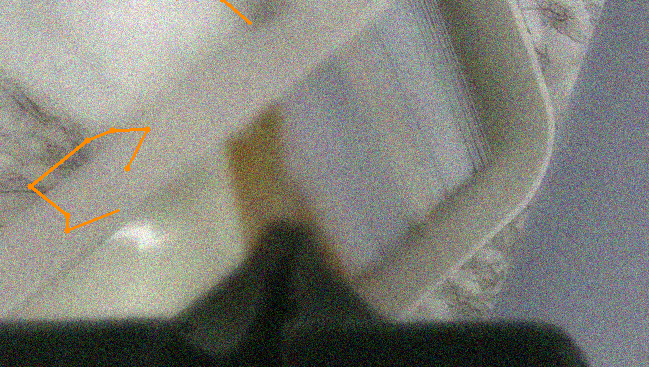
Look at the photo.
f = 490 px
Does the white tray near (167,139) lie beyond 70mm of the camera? Yes.
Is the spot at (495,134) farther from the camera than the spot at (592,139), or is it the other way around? The spot at (592,139).
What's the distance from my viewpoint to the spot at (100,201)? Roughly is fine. ~147mm.
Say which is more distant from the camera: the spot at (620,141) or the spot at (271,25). The spot at (620,141).
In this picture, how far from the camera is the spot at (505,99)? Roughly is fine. ~200mm.
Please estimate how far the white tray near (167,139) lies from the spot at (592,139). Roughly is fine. ~286mm.
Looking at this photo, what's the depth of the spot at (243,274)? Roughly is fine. ~100mm.
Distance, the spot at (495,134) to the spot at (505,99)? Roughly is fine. ~16mm.
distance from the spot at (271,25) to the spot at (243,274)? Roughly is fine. ~126mm.
